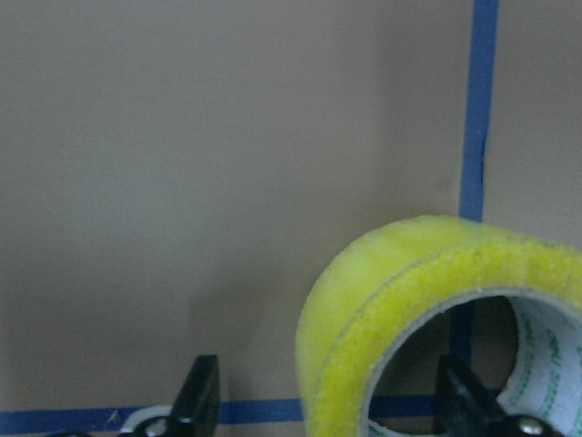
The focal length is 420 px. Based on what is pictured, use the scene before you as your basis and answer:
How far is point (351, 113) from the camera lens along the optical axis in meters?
0.16

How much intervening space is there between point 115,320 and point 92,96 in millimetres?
85

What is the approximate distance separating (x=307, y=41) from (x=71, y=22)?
3.37 inches

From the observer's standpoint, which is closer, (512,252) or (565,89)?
(512,252)

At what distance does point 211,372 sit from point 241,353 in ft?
0.11

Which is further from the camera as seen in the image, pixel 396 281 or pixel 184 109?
pixel 184 109

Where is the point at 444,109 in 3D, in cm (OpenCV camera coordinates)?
(5.9, -4.3, 16.6)

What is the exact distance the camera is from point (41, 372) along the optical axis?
0.542 feet

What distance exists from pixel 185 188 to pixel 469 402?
0.391 ft

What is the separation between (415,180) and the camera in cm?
16.8

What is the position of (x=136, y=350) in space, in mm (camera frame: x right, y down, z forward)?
(-62, 52, 167)

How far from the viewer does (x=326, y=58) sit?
16.0 centimetres

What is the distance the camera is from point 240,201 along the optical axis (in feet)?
0.54

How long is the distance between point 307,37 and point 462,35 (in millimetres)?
60

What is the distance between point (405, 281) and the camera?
123 mm

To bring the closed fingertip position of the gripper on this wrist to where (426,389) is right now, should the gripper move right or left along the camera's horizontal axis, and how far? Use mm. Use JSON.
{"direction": "right", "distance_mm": 44}

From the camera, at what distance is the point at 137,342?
167mm

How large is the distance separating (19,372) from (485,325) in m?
0.19

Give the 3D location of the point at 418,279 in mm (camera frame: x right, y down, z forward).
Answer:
(36, 17, 122)

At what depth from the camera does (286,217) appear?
16.6 cm

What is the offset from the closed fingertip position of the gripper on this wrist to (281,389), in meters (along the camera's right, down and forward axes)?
(-0.017, 0.013, 0.015)

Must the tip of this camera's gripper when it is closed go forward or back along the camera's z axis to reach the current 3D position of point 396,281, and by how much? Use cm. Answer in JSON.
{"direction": "back", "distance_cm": 3.7}

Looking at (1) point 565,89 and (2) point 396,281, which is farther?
(1) point 565,89

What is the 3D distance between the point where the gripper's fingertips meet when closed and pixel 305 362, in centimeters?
1.2

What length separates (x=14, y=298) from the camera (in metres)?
0.16
